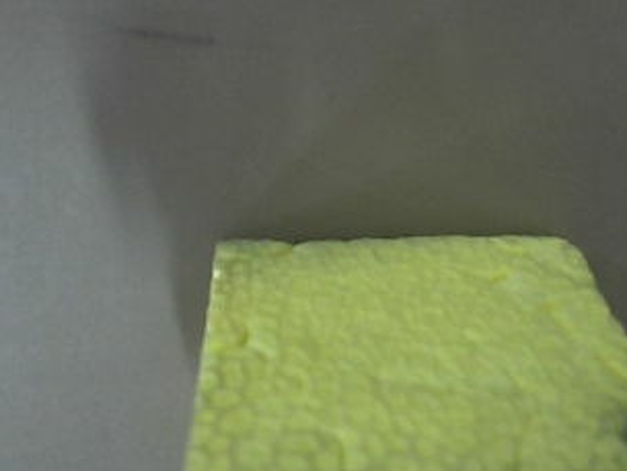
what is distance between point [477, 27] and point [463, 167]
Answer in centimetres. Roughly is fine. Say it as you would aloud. two centimetres
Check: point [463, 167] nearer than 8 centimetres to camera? no
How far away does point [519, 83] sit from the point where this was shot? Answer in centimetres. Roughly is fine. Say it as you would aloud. fifteen centimetres
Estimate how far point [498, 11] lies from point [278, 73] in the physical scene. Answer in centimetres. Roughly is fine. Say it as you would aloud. three centimetres
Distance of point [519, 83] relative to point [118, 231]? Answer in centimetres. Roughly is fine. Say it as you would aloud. seven centimetres
